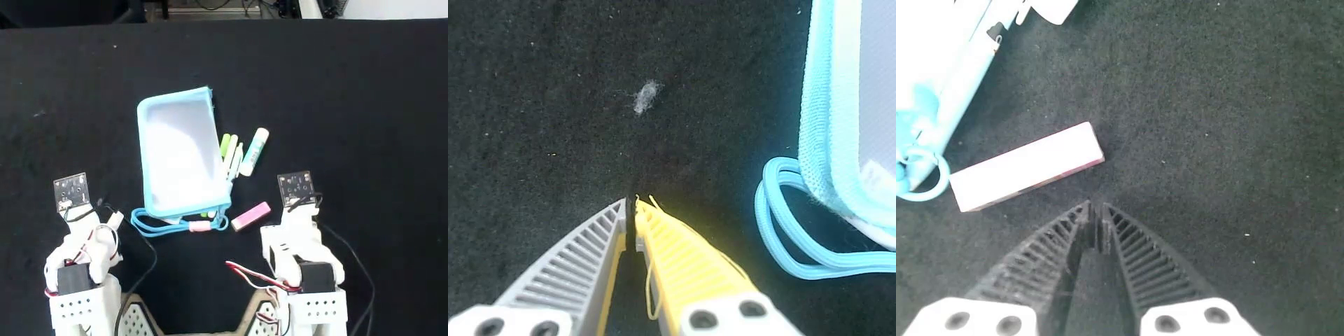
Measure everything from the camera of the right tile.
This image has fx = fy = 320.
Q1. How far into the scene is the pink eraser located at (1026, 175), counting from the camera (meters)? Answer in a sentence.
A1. The estimated depth of the pink eraser located at (1026, 175) from the camera is 0.158 m.

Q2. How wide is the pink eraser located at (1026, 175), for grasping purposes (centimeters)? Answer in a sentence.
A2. To fit around the pink eraser located at (1026, 175), the fingers should spread 2.1 cm.

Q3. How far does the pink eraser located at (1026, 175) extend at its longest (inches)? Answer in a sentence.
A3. The estimated length of the pink eraser located at (1026, 175) is 3.0 in.

